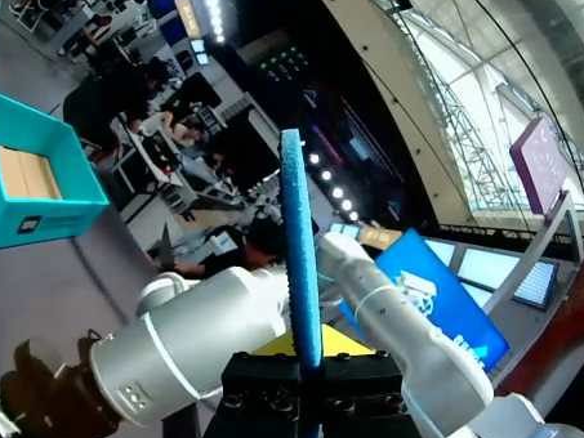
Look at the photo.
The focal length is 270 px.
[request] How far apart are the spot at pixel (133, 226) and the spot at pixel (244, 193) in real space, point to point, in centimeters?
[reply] Roughly 291.7 centimeters.
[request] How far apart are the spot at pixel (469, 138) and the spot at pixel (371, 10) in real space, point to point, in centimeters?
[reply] Roughly 348.2 centimeters.
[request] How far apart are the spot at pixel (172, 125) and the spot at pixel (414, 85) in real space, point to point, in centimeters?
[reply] Roughly 493.9 centimeters.
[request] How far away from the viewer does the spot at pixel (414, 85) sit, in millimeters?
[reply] Roughly 5042 millimeters.
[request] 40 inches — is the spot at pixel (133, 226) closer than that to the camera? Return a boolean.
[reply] False
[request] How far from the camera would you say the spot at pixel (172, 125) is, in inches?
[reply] Roughly 120.8 inches.
